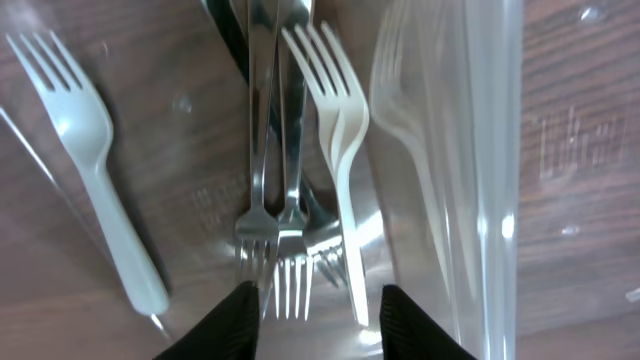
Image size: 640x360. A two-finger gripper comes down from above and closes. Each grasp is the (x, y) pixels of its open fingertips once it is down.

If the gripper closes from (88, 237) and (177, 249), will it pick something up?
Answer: Yes

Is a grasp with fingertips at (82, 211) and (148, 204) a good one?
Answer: Yes

